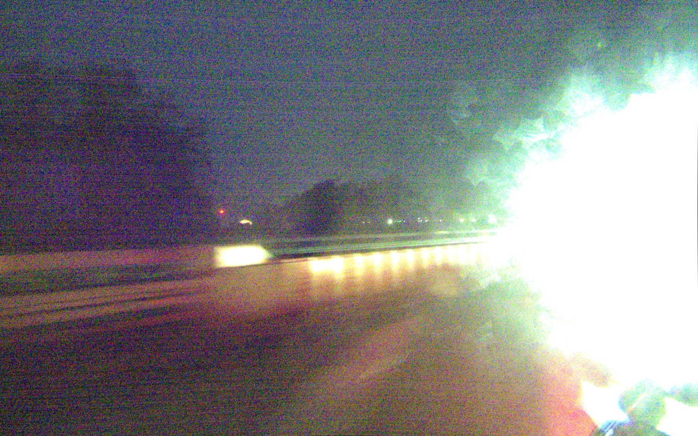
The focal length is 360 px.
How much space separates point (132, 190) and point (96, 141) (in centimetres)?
980

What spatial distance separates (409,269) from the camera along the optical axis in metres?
7.61

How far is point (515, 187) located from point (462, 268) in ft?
16.5

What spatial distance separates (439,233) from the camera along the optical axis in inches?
810

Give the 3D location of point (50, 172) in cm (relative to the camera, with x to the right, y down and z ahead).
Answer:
(-1707, -233, 2100)

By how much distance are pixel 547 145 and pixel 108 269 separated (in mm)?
12663

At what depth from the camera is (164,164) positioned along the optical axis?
4092 centimetres

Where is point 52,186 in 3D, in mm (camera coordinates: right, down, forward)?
(-16412, -1453, 20259)

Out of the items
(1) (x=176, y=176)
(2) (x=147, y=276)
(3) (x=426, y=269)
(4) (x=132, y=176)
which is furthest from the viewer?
(1) (x=176, y=176)

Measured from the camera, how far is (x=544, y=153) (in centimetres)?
1208

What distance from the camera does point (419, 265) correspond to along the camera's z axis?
7.70 meters

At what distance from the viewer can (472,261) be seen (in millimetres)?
8861

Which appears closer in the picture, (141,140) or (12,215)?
(12,215)

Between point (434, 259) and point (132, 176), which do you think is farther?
point (132, 176)

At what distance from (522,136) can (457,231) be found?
9.67 metres

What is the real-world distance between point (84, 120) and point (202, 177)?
21560 mm

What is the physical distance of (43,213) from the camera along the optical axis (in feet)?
67.3

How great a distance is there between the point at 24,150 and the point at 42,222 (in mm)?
4099

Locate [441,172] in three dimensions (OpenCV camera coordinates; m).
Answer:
(0.65, -0.27, 2.44)

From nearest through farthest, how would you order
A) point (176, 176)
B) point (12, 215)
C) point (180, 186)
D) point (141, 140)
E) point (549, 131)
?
point (549, 131) → point (12, 215) → point (141, 140) → point (176, 176) → point (180, 186)

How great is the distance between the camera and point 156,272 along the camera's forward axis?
240 inches

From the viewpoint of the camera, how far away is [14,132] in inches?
846

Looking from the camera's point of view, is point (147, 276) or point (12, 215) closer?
point (147, 276)
